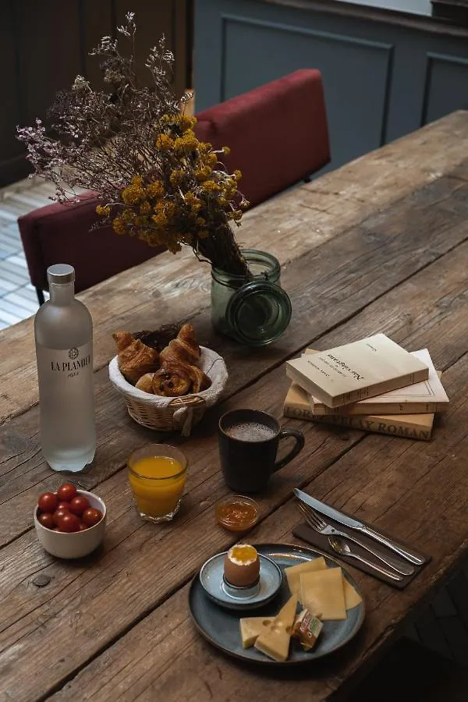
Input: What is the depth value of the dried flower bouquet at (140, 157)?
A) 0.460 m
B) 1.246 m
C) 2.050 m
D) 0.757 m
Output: C)
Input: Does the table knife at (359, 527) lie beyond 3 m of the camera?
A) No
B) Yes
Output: A)
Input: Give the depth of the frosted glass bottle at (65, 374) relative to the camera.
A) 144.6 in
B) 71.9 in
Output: B)
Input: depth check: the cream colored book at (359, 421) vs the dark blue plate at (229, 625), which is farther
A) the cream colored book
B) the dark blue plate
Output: A)
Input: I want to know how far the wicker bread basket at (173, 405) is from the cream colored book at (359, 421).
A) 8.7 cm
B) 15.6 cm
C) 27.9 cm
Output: C)
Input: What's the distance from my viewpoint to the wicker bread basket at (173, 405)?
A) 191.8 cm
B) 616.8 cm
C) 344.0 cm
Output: A)
